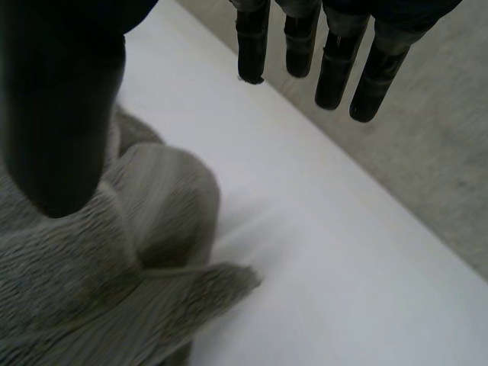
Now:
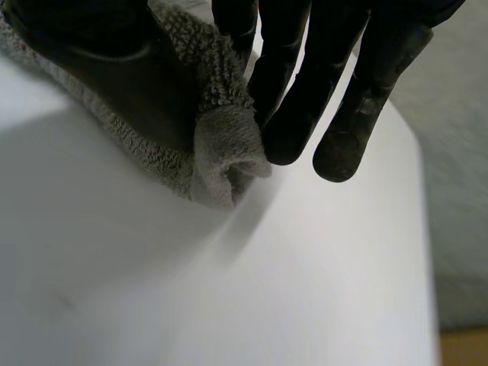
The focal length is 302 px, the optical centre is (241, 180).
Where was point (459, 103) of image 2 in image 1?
out of view
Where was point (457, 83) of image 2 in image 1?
out of view
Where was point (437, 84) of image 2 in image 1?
out of view
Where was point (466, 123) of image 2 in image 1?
out of view
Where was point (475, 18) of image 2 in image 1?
out of view
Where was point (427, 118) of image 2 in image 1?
out of view
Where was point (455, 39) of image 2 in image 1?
out of view
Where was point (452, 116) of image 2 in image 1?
out of view
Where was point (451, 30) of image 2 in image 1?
out of view
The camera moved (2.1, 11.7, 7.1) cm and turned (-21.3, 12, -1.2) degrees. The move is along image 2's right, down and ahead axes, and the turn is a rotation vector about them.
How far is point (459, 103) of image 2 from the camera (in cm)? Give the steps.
Match in image 1: out of view, so can't triangulate
Depth ≈ 57.2 cm
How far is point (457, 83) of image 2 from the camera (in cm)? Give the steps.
Match in image 1: out of view, so can't triangulate
Depth ≈ 55.6 cm
